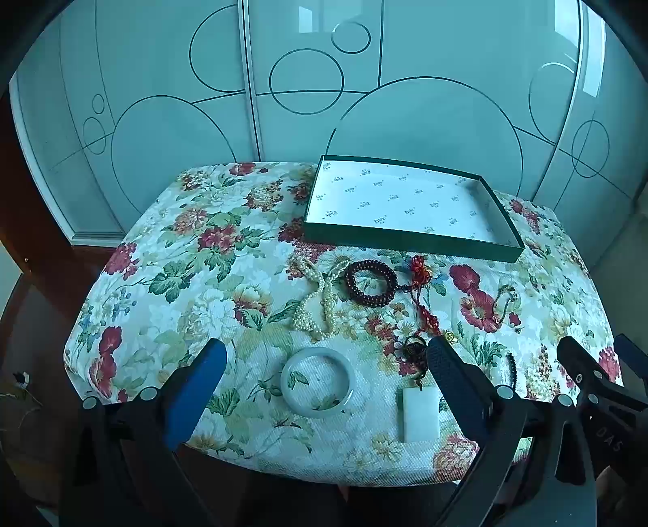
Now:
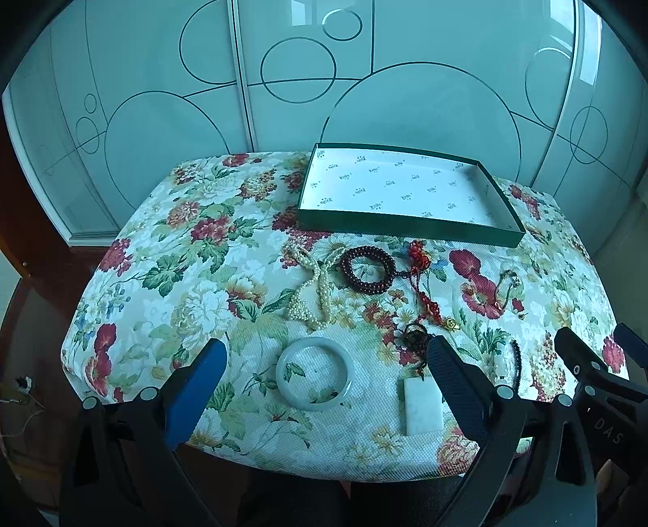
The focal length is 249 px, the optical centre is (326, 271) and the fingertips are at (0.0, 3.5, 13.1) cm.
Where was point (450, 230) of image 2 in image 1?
[451, 245]
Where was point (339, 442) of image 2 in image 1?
[339, 448]
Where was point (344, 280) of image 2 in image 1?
[347, 293]
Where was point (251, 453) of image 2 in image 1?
[254, 457]
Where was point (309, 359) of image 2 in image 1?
[312, 368]
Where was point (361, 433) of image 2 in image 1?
[360, 440]
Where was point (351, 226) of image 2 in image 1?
[355, 240]
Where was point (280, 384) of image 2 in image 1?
[284, 391]
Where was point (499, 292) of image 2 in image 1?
[497, 306]
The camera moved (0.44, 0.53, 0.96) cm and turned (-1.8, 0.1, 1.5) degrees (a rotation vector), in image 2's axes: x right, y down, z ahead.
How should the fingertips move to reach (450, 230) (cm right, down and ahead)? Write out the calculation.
In image 1: (451, 245)
Lens distortion: too large to triangulate
Depth by eye ≈ 29.2 cm
Right of the camera ≈ 16.1 cm
Down from the camera ≈ -5.3 cm
From the fingertips = (right, down, depth) - fingertips = (16.1, -5.3, 29.2) - (0.0, 3.5, 13.1) = (16.1, -8.8, 16.1) cm
If I closed now, would that point be between the fingertips? no
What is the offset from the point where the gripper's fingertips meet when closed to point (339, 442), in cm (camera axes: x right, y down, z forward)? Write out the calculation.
In image 1: (339, 448)
Lens distortion: too large to triangulate
Depth by eye ≈ 17.0 cm
Right of the camera ≈ 1.0 cm
Down from the camera ≈ 14.1 cm
From the fingertips = (right, down, depth) - fingertips = (1.0, 14.1, 17.0) - (0.0, 3.5, 13.1) = (1.0, 10.6, 3.9) cm
If I closed now, would that point be between the fingertips? no
